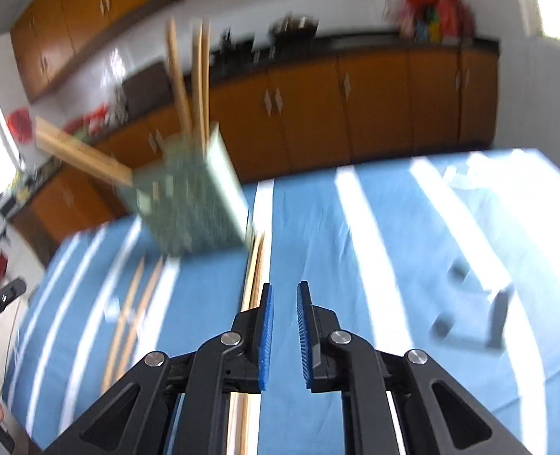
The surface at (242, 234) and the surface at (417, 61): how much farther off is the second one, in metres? 0.70 metres.
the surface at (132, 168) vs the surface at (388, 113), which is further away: The surface at (132, 168).
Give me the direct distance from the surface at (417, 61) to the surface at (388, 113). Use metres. 0.38 metres.
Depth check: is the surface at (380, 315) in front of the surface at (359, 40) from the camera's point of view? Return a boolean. True
